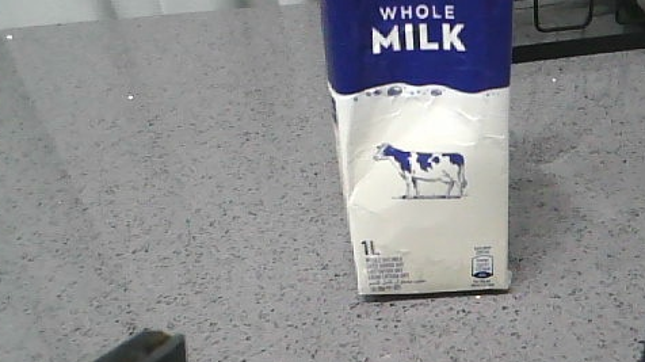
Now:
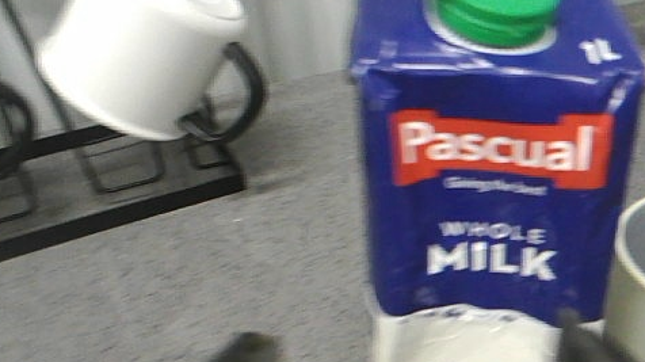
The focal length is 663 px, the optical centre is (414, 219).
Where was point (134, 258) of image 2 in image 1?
[564, 82]
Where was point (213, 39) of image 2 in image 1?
out of view
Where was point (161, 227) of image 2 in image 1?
[584, 64]
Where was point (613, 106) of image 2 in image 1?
out of view
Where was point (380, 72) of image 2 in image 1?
out of view
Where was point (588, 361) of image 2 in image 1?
on the gripper
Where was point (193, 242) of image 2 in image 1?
[613, 78]
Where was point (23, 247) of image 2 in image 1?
hidden
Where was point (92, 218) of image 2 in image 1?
[532, 48]
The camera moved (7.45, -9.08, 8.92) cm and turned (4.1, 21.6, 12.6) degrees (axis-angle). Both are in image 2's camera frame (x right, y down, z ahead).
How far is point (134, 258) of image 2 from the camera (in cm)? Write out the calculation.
Same point in image 1: (564, 82)
Lens distortion: small
Corrected for the turn = (564, 82) rotated by (-4.1, -21.6, -12.6) degrees = (285, 130)
Parallax in x = 285 - 134 = 151 px
Pixels from centre = 285 - 414 = -129 px
Depth = (focal length × move right - pixels from centre × move ahead) / parallax = (663 × 7.45 - (-129) × 8.92) / 151 = (4939.35 - (-1150.68)) / 151 = 6090.03 / 151 = 40.3 cm
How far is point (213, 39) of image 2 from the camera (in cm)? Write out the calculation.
Same point in image 1: out of view, so can't triangulate
Depth ≈ 37.3 cm
